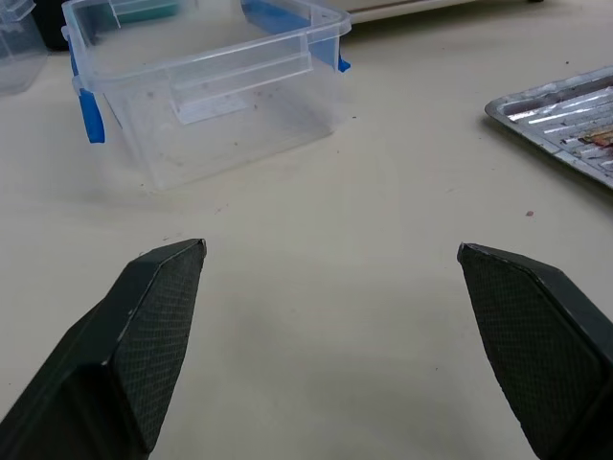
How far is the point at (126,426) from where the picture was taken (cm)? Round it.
about 6 cm

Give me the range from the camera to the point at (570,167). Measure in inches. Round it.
about 7 in

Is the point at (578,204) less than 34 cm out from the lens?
yep

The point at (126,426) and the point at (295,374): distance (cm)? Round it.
about 6 cm

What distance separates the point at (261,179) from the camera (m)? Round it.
about 0.20 m

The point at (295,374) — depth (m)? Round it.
about 0.11 m

